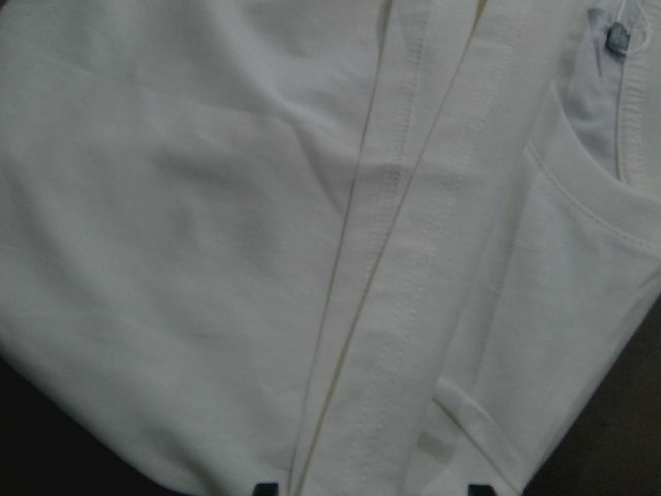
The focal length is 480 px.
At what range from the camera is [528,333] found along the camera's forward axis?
0.618ft

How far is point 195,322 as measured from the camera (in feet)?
0.617

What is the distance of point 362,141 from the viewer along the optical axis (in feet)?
0.710

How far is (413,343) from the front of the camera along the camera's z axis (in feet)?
0.620

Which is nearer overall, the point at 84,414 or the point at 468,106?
the point at 84,414

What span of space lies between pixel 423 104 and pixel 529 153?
5.2 cm

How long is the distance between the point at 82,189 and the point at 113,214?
0.022 m

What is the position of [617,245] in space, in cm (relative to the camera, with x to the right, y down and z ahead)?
(11.7, 0.0, 19.6)

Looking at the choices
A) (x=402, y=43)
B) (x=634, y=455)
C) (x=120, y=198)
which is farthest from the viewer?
(x=402, y=43)

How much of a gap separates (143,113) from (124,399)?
128 mm

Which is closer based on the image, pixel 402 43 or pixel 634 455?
pixel 634 455

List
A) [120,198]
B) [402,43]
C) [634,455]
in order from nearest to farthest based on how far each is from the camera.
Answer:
[634,455], [120,198], [402,43]

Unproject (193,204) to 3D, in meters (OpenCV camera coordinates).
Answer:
(-0.059, -0.018, 0.203)

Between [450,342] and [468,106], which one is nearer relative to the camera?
[450,342]

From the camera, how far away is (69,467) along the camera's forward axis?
18.4 cm

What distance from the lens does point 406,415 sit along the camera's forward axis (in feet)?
0.594

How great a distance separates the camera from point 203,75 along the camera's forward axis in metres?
0.228

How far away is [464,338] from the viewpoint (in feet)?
0.622

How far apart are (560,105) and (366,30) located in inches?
3.86

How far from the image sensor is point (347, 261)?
200mm

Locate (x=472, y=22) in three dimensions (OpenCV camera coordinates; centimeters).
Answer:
(6.9, -11.0, 23.4)

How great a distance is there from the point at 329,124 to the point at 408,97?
3.9 cm
